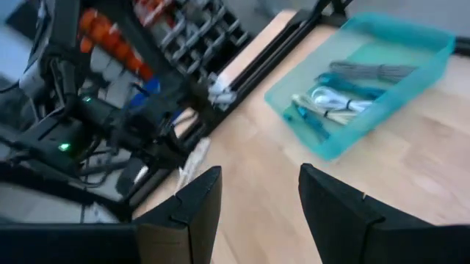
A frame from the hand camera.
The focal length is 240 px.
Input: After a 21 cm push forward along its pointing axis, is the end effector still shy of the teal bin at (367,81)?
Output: Yes.
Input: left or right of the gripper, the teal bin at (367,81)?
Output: Right.
